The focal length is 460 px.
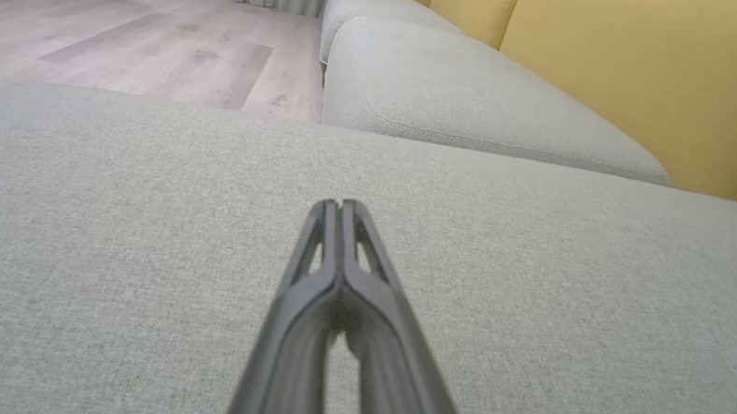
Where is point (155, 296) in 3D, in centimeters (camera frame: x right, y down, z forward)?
(-10.4, 4.4, 22.0)

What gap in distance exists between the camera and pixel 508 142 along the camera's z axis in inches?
27.81

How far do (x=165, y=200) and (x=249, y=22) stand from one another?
277.7cm

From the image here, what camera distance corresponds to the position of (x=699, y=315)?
1.032 feet

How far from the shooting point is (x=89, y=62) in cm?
151.3

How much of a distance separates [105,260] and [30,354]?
0.195 ft

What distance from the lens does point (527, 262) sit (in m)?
0.317

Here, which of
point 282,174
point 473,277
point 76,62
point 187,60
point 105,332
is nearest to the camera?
point 105,332

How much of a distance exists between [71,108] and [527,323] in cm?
40.2

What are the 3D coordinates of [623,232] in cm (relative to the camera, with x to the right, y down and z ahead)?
(21.0, 2.1, 39.4)

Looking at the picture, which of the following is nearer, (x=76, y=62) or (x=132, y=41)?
(x=76, y=62)

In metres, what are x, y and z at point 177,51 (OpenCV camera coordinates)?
(-0.812, -0.661, 1.855)

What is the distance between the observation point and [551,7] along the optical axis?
1.367 m

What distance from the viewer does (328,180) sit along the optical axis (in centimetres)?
35.4

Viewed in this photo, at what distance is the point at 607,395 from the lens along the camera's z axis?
0.795 ft

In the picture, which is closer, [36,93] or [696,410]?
[696,410]

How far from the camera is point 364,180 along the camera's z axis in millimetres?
367

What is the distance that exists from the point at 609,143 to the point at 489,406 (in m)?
0.688

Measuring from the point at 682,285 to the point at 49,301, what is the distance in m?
0.398

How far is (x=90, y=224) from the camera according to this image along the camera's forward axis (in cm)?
25.0

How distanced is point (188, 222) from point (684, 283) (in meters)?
0.349

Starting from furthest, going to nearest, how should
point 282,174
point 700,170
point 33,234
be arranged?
point 700,170
point 282,174
point 33,234

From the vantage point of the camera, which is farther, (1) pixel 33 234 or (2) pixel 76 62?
(2) pixel 76 62
